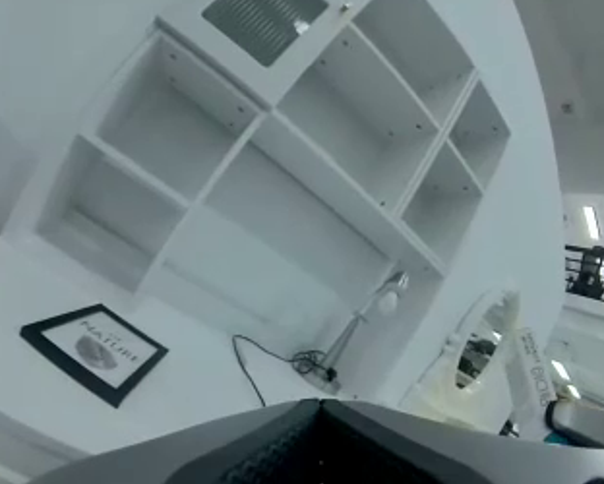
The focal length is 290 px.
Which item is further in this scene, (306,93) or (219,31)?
(306,93)

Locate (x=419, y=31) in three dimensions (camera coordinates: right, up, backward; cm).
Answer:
(36.7, 68.2, -79.1)

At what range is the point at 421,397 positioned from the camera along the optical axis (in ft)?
3.74

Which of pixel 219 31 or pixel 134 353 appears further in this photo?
pixel 219 31

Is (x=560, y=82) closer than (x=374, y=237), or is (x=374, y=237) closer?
(x=374, y=237)

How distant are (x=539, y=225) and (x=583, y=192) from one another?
3892mm

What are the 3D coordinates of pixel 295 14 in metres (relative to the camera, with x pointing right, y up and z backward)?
(-0.020, 0.496, -0.551)

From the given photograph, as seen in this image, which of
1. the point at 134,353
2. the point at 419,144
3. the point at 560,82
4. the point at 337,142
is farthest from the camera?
the point at 560,82

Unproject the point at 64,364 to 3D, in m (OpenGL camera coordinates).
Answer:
(-0.276, -0.138, -0.272)

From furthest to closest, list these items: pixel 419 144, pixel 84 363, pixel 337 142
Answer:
1. pixel 337 142
2. pixel 419 144
3. pixel 84 363

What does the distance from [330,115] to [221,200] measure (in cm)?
41.7

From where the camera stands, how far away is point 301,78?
0.81 m

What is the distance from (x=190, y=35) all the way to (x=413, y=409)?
4.817ft

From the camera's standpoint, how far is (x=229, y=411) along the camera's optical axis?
0.42m

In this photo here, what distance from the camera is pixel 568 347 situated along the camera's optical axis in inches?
138.09

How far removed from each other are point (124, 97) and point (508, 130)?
116.9 cm

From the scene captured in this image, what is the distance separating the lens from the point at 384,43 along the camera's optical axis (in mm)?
895

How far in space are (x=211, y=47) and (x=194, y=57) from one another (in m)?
0.04

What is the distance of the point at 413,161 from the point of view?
2.518 feet

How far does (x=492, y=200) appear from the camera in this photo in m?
1.19

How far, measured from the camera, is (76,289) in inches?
18.03

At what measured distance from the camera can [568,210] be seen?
4084 millimetres

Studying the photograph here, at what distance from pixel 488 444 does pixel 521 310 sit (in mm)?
1914
